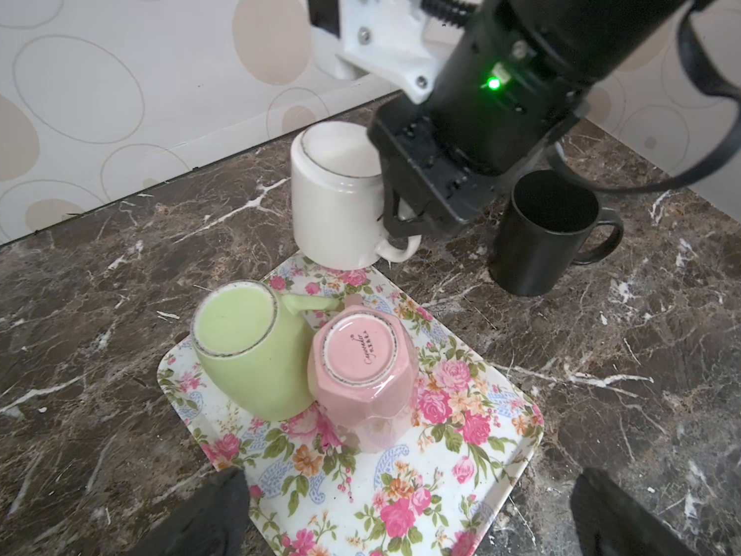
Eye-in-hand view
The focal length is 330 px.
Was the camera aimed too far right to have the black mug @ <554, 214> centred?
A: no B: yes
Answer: A
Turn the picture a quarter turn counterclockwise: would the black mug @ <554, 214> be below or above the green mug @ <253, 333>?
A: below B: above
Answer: B
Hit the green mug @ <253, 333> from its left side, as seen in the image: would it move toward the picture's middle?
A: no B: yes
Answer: B
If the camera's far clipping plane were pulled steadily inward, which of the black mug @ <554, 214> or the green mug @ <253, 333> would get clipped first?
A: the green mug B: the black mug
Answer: B
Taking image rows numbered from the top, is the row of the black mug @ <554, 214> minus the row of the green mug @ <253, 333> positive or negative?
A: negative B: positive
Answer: A
